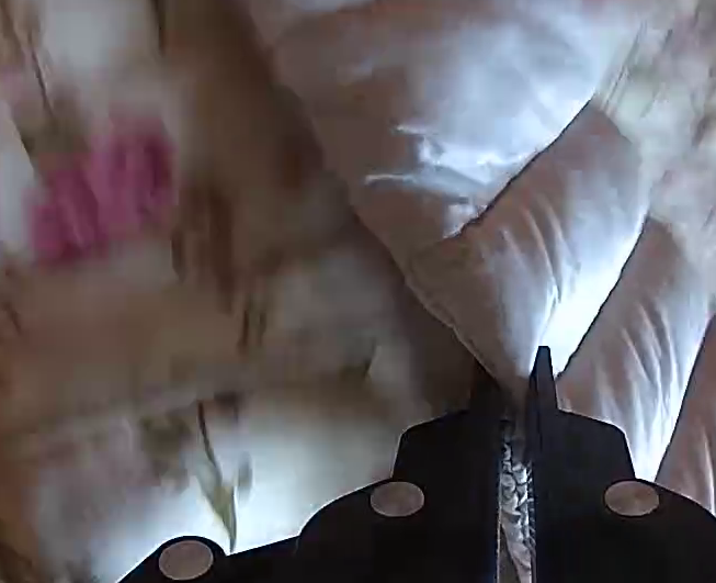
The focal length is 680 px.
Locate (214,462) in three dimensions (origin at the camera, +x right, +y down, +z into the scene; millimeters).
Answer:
(-25, 28, 110)

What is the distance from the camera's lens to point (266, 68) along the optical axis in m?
0.14

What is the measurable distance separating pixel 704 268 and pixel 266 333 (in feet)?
0.77

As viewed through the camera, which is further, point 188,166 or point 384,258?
point 384,258

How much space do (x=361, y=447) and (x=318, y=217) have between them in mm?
47

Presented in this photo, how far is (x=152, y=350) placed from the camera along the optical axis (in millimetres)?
109

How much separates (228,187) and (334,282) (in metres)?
0.03

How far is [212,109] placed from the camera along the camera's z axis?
12.7 cm

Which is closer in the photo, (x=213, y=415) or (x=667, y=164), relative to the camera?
(x=213, y=415)

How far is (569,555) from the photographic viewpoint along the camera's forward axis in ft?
0.24

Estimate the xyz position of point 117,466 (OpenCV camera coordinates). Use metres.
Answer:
(-0.038, 0.028, 0.100)

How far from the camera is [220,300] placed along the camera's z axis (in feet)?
0.39

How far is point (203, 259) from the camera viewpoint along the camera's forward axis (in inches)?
4.70

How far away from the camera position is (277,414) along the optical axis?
0.397 feet

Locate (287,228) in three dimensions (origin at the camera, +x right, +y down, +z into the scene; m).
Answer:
(-0.014, -0.012, 0.134)

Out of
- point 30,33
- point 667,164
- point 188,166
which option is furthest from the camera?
point 667,164

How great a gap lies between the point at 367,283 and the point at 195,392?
0.05 m

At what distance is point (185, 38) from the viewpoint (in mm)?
124

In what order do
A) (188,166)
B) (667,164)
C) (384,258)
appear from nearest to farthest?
1. (188,166)
2. (384,258)
3. (667,164)

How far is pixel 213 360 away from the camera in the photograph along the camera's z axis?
0.380 ft

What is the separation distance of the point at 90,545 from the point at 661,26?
0.35m

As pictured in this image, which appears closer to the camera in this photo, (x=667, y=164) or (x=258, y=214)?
(x=258, y=214)
